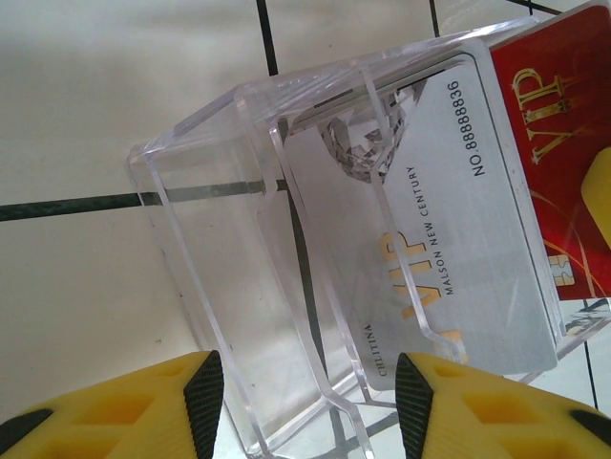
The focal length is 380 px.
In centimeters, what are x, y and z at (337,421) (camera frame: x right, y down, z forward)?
(1.3, 7.2, 14.3)

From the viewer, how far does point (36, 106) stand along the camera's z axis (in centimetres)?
10.1

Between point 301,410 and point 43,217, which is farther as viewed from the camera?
point 301,410

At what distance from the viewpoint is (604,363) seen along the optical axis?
0.848 feet

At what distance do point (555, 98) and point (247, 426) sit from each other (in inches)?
5.59

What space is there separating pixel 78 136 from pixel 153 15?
0.05 metres

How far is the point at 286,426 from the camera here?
0.13 meters

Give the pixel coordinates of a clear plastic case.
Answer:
(220,239)

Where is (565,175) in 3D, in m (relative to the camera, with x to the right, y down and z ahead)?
(0.082, -0.018, 0.117)

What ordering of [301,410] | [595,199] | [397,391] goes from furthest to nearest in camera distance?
[301,410]
[595,199]
[397,391]

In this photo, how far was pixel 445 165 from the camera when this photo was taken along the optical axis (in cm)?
10.4

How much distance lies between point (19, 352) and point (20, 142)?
0.05 m

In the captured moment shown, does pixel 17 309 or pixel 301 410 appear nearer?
pixel 17 309

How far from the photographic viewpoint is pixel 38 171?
0.328 feet

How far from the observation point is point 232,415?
0.400 ft

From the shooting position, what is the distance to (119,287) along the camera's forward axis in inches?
4.26

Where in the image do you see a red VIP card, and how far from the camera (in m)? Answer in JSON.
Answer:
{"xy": [563, 124], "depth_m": 0.114}

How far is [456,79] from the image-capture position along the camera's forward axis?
0.10m

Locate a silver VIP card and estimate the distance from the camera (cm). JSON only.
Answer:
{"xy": [449, 220], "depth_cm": 10.6}

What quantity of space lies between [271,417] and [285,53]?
13.2 cm
